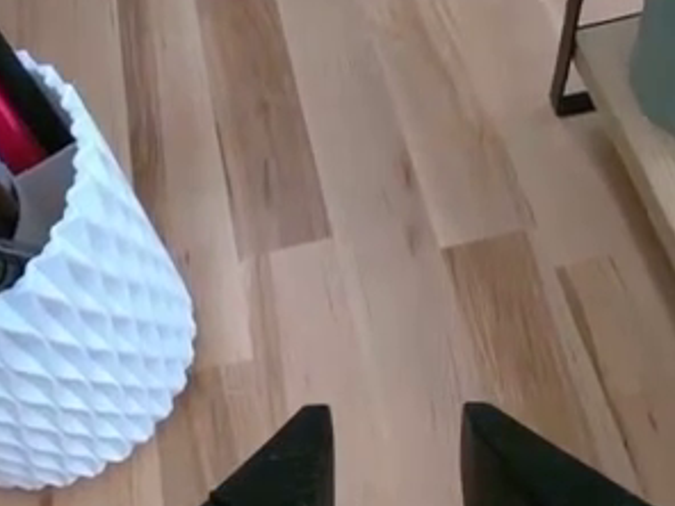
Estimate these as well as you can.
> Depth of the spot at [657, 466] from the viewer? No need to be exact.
Roughly 27 centimetres from the viewpoint.
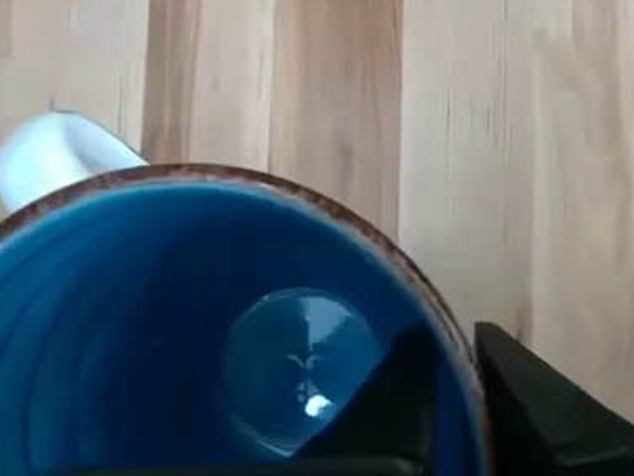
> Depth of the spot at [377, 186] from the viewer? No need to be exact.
Roughly 18 centimetres from the viewpoint.
